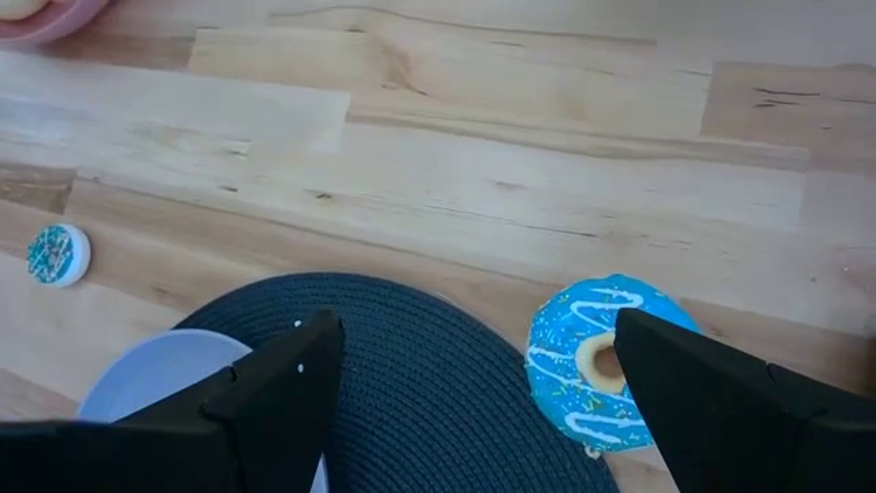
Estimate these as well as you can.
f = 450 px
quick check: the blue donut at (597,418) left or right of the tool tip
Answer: Right for the blue donut at (597,418).
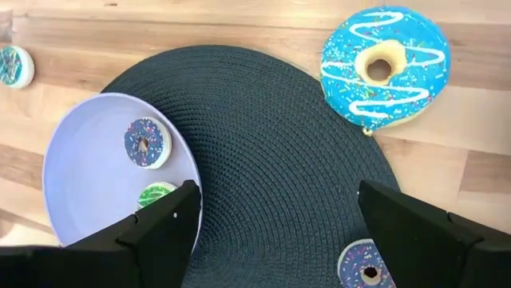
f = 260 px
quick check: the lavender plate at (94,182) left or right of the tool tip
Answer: Left for the lavender plate.
